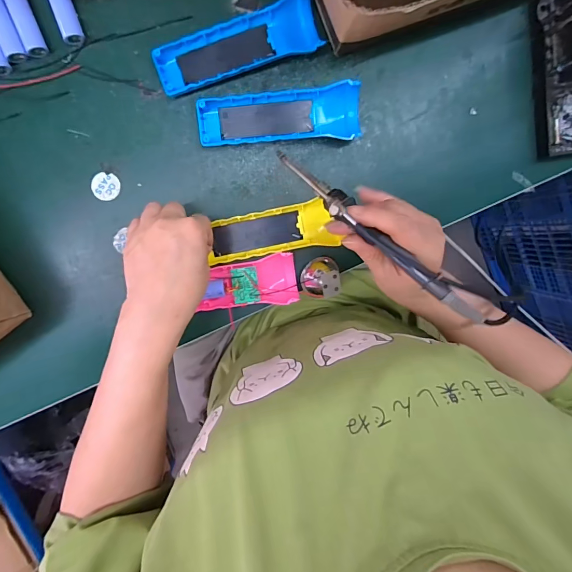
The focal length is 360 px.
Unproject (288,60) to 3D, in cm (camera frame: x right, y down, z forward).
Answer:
(0.2, -22.4, 34.8)

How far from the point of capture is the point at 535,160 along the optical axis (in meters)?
0.385

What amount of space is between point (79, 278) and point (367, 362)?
297 millimetres

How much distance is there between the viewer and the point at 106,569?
0.824ft

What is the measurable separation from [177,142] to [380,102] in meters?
0.209

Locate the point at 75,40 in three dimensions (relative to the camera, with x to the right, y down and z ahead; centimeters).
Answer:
(-19.2, -22.6, 32.0)

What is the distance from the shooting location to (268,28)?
13.00 inches

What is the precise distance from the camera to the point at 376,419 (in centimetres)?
22.2

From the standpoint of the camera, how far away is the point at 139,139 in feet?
1.150

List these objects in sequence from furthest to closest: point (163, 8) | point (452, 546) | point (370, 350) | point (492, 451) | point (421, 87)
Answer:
point (421, 87)
point (163, 8)
point (370, 350)
point (492, 451)
point (452, 546)

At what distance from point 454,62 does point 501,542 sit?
40.3cm

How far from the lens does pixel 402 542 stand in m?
0.180

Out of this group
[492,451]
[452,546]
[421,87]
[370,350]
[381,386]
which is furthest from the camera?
[421,87]

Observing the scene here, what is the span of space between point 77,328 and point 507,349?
423mm

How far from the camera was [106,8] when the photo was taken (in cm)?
32.4

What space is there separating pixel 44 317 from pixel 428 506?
37.5 cm

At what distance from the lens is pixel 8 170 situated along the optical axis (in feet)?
1.121

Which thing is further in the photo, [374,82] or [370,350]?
[374,82]

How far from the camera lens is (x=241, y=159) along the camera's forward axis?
36.1 centimetres

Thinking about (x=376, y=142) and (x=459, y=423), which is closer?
(x=459, y=423)

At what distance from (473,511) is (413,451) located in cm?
3.6

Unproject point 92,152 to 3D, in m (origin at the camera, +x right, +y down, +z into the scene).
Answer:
(-0.190, -0.132, 0.349)

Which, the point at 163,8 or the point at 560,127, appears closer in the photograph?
the point at 163,8
